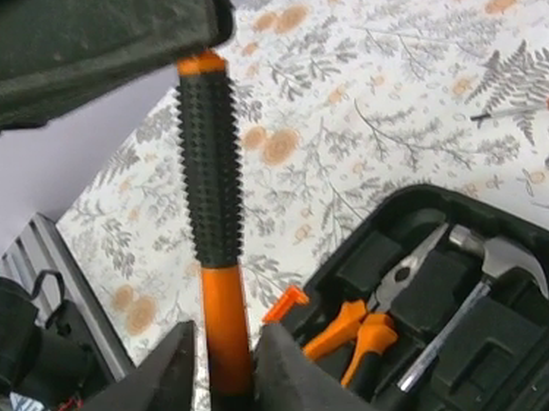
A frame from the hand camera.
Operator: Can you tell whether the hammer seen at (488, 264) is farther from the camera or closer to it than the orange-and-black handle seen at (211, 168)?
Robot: farther
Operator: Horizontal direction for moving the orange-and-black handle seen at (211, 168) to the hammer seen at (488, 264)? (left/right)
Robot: right
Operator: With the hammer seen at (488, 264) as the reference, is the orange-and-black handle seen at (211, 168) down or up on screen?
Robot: up
